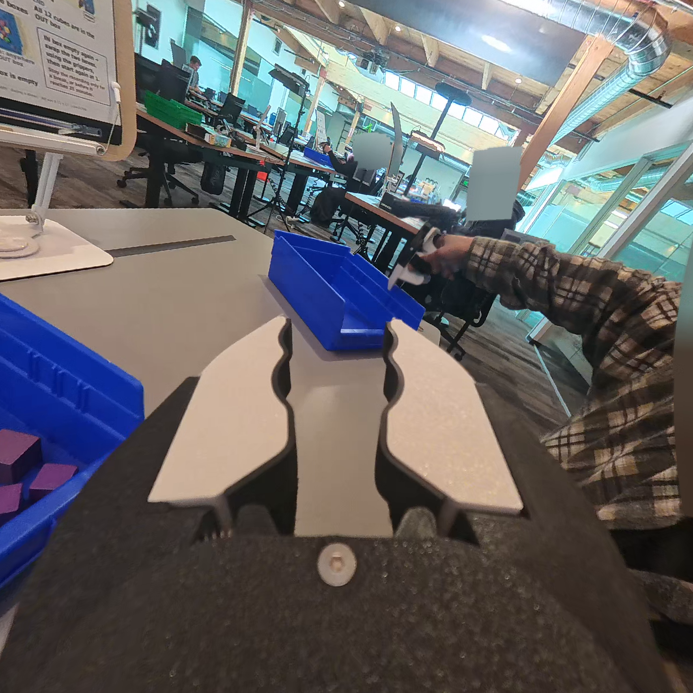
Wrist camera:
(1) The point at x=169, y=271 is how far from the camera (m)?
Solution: 0.549
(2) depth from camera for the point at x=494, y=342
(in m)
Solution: 3.510
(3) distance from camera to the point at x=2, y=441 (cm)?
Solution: 22.1
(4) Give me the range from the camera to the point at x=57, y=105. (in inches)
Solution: 14.7
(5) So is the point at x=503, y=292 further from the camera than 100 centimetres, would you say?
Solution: no
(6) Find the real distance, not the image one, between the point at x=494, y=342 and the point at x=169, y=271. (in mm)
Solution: 3536
